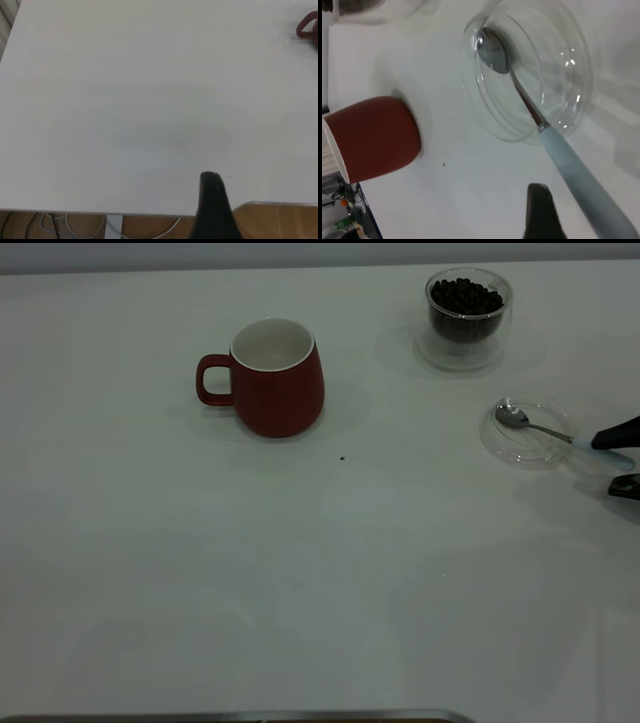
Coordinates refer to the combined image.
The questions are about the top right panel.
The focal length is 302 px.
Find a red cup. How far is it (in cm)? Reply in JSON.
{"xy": [374, 136], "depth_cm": 33.1}
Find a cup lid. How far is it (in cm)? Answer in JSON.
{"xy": [529, 75], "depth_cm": 18.5}
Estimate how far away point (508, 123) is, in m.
0.217
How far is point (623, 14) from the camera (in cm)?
12.8
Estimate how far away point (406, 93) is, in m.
0.359
